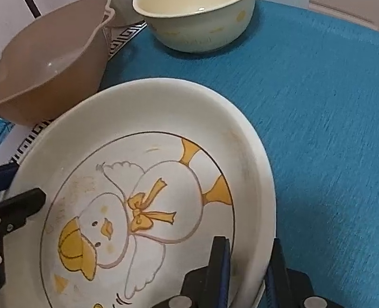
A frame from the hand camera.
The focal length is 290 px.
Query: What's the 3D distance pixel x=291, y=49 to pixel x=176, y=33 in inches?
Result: I'd say 4 inches.
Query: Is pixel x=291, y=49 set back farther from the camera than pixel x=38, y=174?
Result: Yes
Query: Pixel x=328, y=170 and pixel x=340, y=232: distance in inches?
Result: It's about 2 inches.
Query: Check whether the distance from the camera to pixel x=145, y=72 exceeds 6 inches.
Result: Yes
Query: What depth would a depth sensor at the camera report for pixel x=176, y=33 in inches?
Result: About 10 inches from the camera.
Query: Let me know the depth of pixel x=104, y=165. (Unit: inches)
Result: Roughly 7 inches.
